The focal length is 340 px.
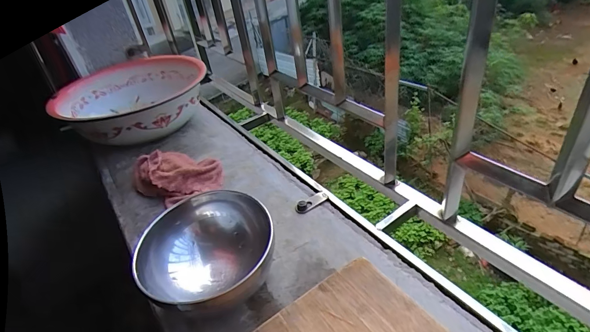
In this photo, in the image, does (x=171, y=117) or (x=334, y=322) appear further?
(x=171, y=117)

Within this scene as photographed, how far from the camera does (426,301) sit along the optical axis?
0.376m

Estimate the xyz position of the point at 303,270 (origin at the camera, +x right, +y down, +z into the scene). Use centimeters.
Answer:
(1.1, 13.2, 43.3)

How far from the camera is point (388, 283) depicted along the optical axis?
1.251ft

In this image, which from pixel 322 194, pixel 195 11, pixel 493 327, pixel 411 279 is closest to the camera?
pixel 493 327

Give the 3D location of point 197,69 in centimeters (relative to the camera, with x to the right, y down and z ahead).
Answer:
(-23.9, -23.7, 83.7)

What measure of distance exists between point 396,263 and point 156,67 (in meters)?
0.769

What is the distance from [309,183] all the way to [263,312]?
23.2cm

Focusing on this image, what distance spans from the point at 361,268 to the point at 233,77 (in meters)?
0.721

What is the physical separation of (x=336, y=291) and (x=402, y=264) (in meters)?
0.098

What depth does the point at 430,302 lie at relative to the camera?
0.374 meters

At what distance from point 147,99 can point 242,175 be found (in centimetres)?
46.1

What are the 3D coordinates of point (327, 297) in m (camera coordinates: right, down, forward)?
(0.036, 0.145, 0.377)

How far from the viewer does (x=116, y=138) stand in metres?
0.699

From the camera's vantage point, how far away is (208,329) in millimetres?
384

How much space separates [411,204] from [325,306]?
0.208 meters

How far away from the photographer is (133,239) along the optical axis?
0.518 m

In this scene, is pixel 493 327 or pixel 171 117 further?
pixel 171 117

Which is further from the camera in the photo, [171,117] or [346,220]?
[171,117]

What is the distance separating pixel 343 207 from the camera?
51.9 centimetres

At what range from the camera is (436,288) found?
0.391 metres

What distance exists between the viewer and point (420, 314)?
348 millimetres

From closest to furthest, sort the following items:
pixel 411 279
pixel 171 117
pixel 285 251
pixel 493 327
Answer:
pixel 493 327
pixel 411 279
pixel 285 251
pixel 171 117
